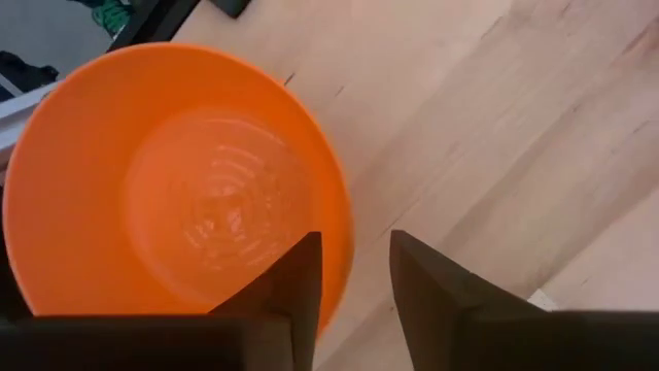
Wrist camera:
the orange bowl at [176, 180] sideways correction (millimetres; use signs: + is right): -76
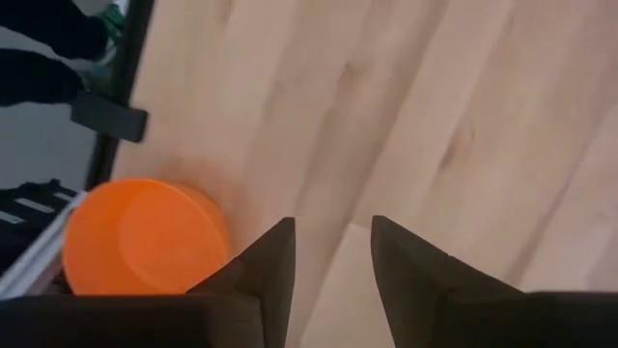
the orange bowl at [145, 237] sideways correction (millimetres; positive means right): -144
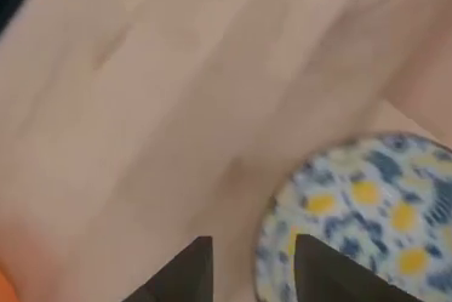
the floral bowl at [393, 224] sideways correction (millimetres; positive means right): +86
